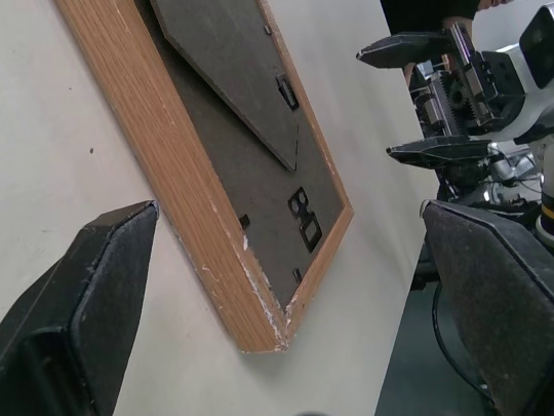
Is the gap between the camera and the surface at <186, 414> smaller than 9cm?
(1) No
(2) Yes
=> 1
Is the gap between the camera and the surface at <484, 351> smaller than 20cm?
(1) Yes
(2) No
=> 1
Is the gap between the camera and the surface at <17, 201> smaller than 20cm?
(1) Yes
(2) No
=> 1
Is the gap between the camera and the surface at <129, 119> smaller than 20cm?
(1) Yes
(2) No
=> 1
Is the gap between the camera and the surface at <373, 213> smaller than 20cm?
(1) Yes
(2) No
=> 2
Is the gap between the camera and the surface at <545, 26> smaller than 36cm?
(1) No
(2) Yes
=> 2
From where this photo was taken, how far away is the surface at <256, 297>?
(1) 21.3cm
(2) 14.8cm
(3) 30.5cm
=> 2
